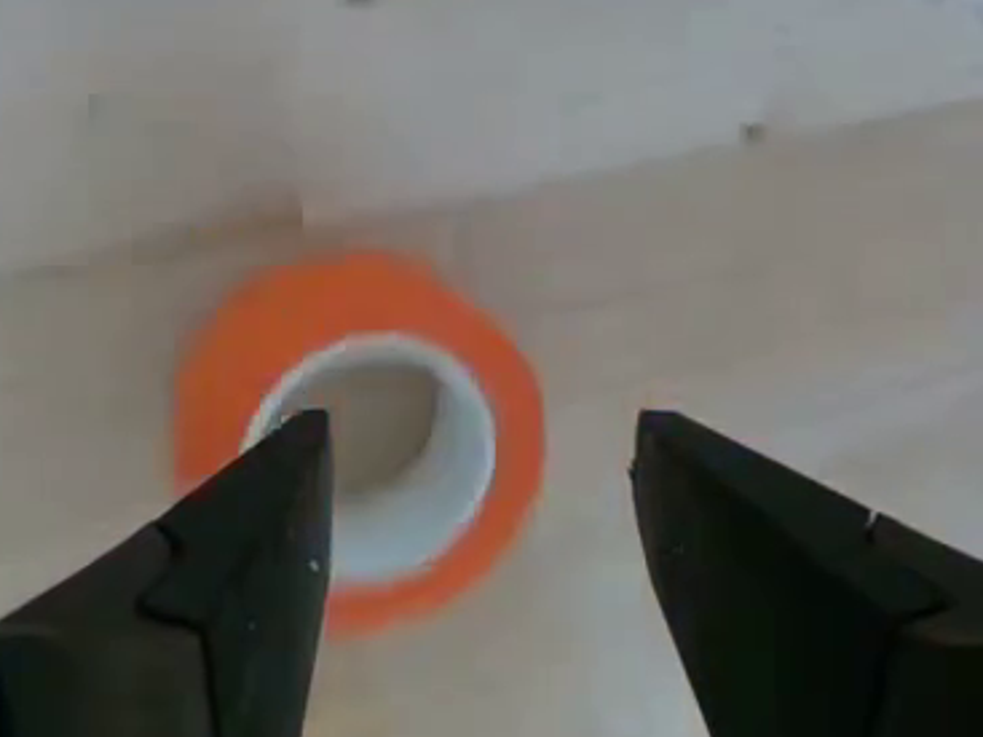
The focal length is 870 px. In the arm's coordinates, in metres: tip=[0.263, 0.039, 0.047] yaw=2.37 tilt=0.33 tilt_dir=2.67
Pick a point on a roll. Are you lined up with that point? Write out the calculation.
Roll: pixel (365, 438)
Where the gripper would land: (402, 363)
Gap right in the image: about 0.001 m
Gap up in the image: about -0.023 m
Image right, in the arm's axes = (cos(yaw), sin(yaw)) = (cos(2.37), sin(2.37)) = (-0.717, 0.697)
Image up, in the arm's axes = (-sin(yaw), cos(yaw)) = (-0.697, -0.717)
Move = gap right * image right + gap up * image up = 0.001 * (-0.717, 0.697) + (-0.023) * (-0.697, -0.717) = (0.015, 0.017) m
Goal = tip + move = (0.263, 0.039) + (0.015, 0.017) = (0.278, 0.056) m
Length of the move = sqrt(0.015^2 + 0.017^2) = 0.023 m
Lined up (within 0.02 m)? 0.023 >= 0.02, so no
